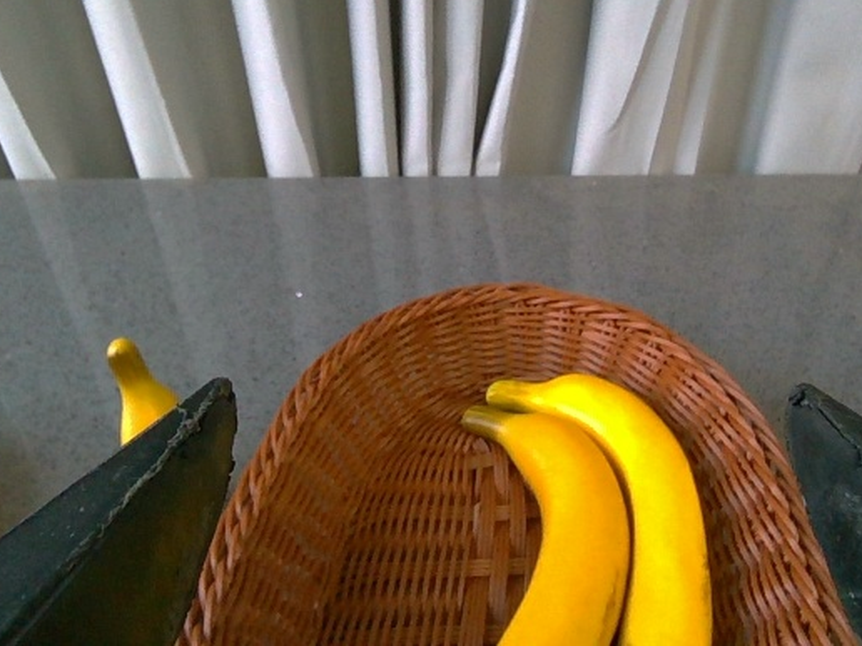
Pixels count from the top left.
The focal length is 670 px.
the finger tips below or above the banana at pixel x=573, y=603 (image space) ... above
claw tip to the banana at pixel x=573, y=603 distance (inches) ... 7.6
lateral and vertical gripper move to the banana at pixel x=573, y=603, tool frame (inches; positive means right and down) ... (1.5, 6.8)
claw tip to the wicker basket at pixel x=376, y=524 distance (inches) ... 10.4
